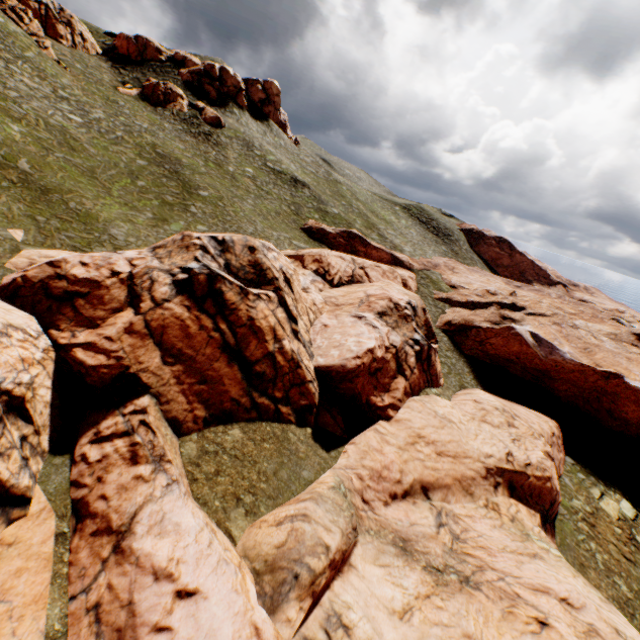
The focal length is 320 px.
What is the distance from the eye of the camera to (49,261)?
1550cm

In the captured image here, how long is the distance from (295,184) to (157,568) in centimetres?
5113

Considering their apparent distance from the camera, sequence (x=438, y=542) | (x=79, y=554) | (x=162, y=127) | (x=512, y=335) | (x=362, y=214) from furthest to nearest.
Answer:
(x=362, y=214), (x=162, y=127), (x=512, y=335), (x=438, y=542), (x=79, y=554)

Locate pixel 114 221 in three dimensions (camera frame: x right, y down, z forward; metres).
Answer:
(-16.40, -7.85, 25.86)

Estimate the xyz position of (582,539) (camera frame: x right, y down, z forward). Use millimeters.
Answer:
(19151, 15962, 23591)

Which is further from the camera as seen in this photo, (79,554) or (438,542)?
(438,542)

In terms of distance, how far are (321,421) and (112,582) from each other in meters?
12.5

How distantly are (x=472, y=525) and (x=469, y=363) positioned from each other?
21519 mm

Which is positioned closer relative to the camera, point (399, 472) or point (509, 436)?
point (399, 472)

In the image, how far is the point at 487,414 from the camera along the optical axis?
26.0 metres

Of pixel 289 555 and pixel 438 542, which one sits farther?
pixel 438 542

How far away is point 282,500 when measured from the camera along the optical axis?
16171 mm

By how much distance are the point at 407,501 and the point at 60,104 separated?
49484 millimetres

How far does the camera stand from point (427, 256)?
2316 inches

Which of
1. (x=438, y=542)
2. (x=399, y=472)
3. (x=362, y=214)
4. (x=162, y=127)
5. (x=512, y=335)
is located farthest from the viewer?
(x=362, y=214)

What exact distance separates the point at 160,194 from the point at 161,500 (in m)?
29.0

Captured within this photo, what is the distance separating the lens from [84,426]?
14368mm

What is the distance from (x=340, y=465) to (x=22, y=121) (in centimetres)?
3859

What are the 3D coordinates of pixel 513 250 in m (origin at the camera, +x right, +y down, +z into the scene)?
(44.60, -16.11, 74.63)

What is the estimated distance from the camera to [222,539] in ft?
43.3

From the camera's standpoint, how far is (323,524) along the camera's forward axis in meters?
14.4

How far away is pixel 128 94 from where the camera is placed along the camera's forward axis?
4633 cm

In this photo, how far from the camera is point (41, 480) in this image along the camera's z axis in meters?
12.8
